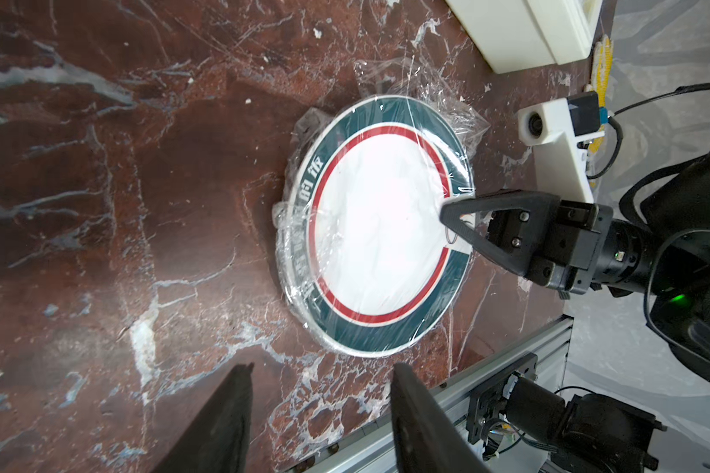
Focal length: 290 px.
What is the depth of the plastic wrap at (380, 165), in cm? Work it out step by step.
Real size ≈ 21.1 cm
Endpoints: (355, 355), (394, 60)
Apparent size = sqrt((394 - 355)^2 + (355 - 60)^2) = 298 px
Distance from the camera = focal length * real size / apparent size = 290 * 21.1 / 298 = 20.5 cm
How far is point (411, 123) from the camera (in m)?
0.218
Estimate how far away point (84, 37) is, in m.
0.122
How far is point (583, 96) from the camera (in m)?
0.230
